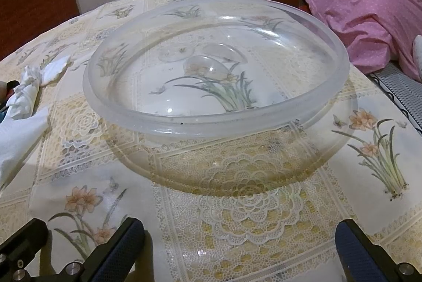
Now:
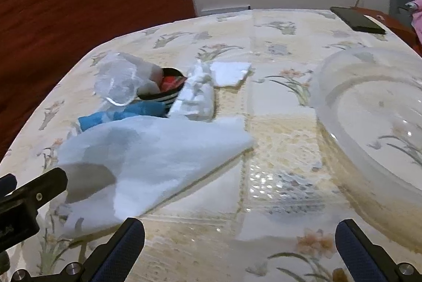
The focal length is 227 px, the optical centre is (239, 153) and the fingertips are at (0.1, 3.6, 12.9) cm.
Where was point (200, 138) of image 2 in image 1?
[10, 133]
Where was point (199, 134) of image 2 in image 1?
[9, 130]
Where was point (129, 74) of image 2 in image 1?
out of view
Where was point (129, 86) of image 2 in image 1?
out of view
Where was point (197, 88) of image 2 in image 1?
[19, 92]
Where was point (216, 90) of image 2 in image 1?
[43, 88]
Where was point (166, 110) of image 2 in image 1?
[3, 118]
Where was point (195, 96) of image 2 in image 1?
[17, 98]
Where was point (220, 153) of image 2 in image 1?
[23, 140]
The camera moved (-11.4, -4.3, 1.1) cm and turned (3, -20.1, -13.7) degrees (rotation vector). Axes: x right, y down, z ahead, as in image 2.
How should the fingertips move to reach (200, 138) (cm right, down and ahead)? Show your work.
In image 1: (10, 133)
Lens distortion: too large to triangulate
Depth by eye ~ 18.2 cm
Right of the camera = (x - centre x) * depth / focal length = (200 - 239) * 18.2 / 227 = -3.1 cm
Down from the camera = (y - centre y) * depth / focal length = (138 - 153) * 18.2 / 227 = -1.2 cm
Offset = (right, down, depth) - fingertips = (-3.1, -1.2, 18.2) - (0.1, 3.6, 12.9) = (-3.2, -4.8, 5.3) cm
Would closing now pinch that exact spot? no
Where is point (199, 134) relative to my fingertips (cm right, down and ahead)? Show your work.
In image 1: (9, 130)
Lens distortion: too large to triangulate
Depth by eye ~ 18.5 cm
Right of the camera = (x - centre x) * depth / focal length = (199 - 239) * 18.5 / 227 = -3.3 cm
Down from the camera = (y - centre y) * depth / focal length = (134 - 153) * 18.5 / 227 = -1.5 cm
Offset = (right, down, depth) - fingertips = (-3.3, -1.5, 18.5) - (0.1, 3.6, 12.9) = (-3.4, -5.1, 5.6) cm
Would closing now pinch that exact spot? no
